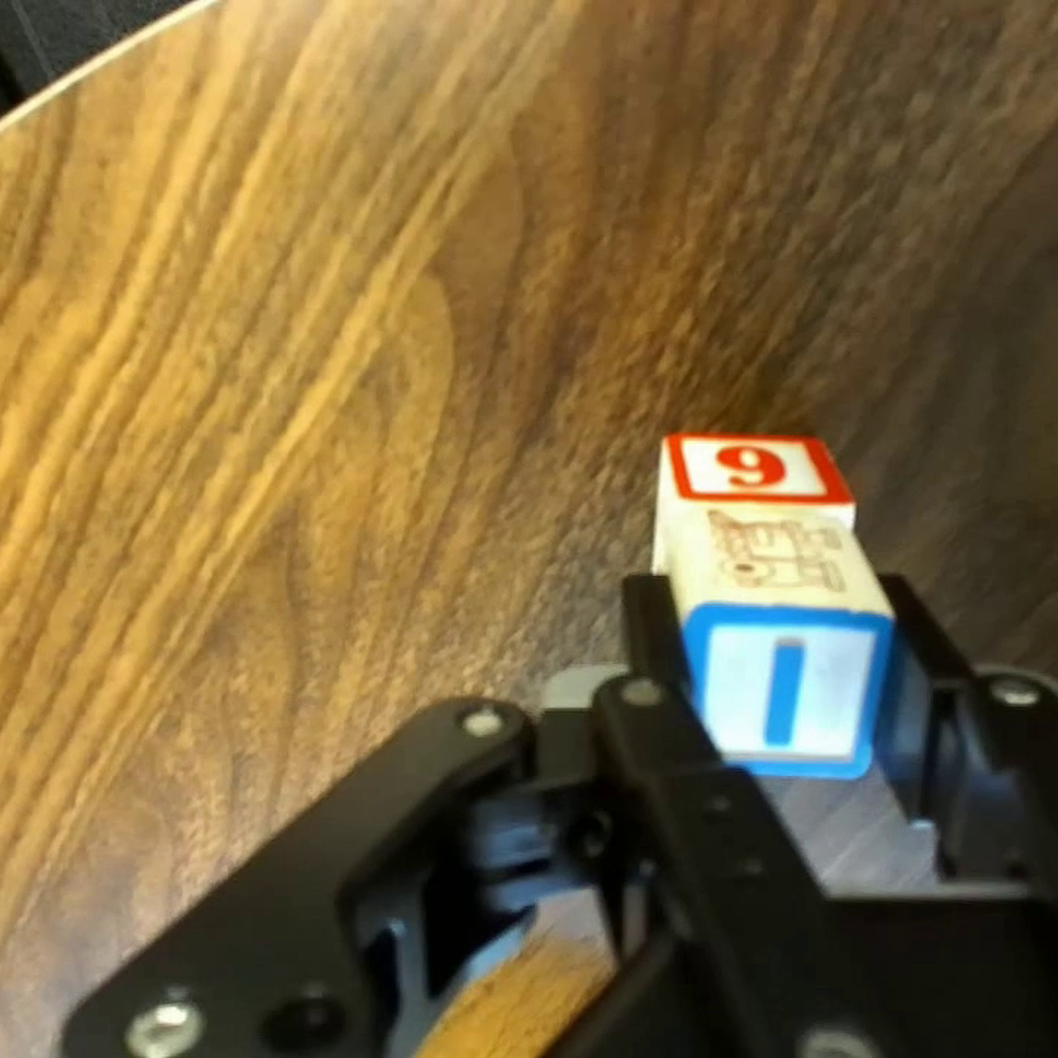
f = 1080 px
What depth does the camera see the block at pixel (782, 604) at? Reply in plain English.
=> The z-distance from the camera to the block at pixel (782, 604) is 146 mm.
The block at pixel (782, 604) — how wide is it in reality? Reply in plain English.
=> The span of the block at pixel (782, 604) from edge to edge is 29 mm.
